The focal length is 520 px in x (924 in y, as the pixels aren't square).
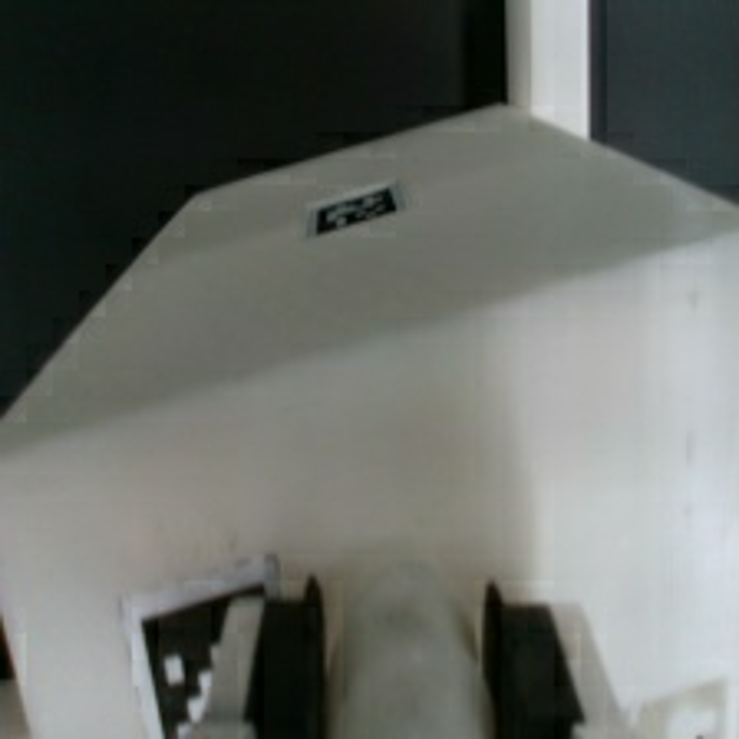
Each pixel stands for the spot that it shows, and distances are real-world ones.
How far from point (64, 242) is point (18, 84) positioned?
3.8 centimetres

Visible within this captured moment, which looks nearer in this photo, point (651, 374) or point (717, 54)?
point (651, 374)

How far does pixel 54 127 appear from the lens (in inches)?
8.14

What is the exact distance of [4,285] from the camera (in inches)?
8.36

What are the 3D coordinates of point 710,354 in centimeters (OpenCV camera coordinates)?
(6.7, -0.1, 10.4)

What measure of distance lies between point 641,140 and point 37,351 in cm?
25.4

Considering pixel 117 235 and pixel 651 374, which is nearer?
pixel 651 374

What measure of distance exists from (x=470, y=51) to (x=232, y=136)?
0.320 ft

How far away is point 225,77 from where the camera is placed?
0.21 meters

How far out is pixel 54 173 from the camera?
0.21 metres

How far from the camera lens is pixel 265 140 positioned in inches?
8.28

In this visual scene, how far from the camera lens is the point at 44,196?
0.687ft

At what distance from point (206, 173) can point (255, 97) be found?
1.04 inches

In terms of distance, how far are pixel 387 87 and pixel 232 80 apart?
6.2cm

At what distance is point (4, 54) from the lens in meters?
0.20

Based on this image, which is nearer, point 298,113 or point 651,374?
point 651,374

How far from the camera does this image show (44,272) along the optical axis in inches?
8.37

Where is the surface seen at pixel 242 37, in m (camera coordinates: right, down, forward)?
(-0.052, -0.072, 0.206)

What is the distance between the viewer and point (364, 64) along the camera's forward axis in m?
0.21

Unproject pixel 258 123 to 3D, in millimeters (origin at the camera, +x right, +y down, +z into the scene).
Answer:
(-47, -54, 210)
